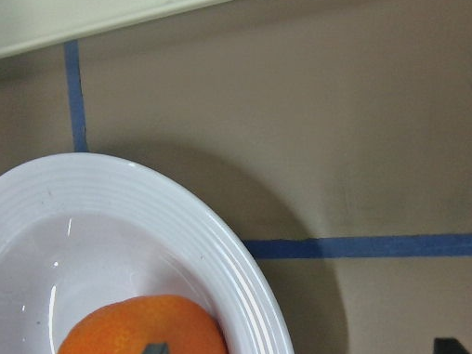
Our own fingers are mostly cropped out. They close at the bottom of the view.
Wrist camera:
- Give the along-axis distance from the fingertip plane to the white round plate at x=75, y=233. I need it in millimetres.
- 75 mm
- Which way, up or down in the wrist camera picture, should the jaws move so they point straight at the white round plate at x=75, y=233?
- up
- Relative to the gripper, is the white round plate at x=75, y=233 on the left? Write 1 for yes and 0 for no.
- 1
